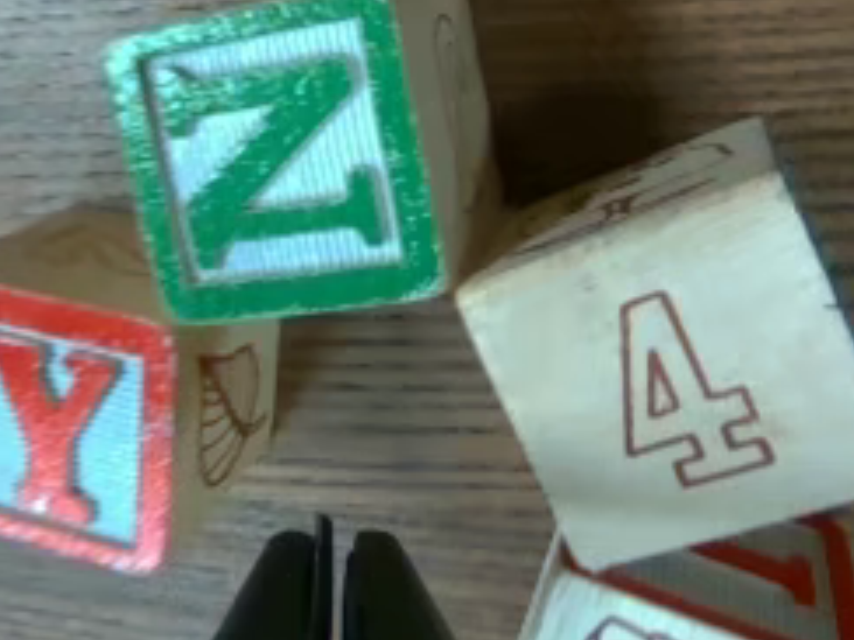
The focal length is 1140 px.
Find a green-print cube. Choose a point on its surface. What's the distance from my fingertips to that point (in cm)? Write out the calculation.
Where the fingertips would meet: pixel (333, 585), depth ≈ 9.5 cm
Green-print cube: pixel (302, 99), depth ≈ 10.4 cm
Ahead = object depth - fingertip depth = 10.4 - 9.5 = 0.9 cm
Right of the fingertips ≈ -0.3 cm
Down from the fingertips ≈ -4.1 cm
Straight-line distance = √(ahead² + right² + down²) = √(0.9² + (-0.3)² + (-4.1)²) = 4.2 cm
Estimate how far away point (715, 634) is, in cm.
10.2
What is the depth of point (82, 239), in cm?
13.5
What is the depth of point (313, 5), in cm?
10.1
